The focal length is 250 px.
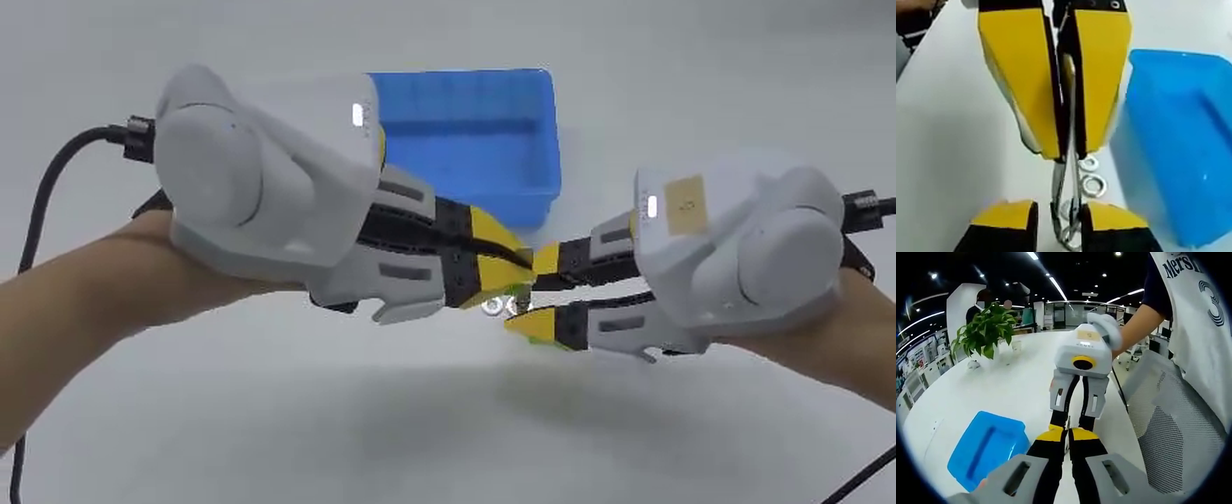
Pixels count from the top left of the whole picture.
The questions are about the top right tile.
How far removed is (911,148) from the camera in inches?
6.99

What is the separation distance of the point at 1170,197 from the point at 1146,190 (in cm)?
2.1

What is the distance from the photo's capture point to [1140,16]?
426 millimetres

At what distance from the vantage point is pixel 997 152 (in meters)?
0.189

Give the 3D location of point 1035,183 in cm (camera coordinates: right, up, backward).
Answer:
(-2.0, -4.1, -17.5)

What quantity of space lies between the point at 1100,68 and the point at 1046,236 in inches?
4.51

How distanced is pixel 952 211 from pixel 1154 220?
135 mm

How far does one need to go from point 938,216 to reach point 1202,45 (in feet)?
1.440

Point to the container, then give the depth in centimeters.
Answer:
[1214,142], 21.3 centimeters

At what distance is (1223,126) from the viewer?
0.227 metres

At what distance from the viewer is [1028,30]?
0.073 meters

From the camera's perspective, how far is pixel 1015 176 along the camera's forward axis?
177 mm

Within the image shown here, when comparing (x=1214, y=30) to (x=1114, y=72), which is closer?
(x=1114, y=72)

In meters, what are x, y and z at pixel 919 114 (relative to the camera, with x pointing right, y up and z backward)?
(-0.132, 0.007, -0.205)

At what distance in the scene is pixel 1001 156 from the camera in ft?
0.612

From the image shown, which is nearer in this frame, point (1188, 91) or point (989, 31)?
point (989, 31)

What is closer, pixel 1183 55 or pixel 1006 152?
pixel 1006 152

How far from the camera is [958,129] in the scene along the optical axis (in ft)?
0.654
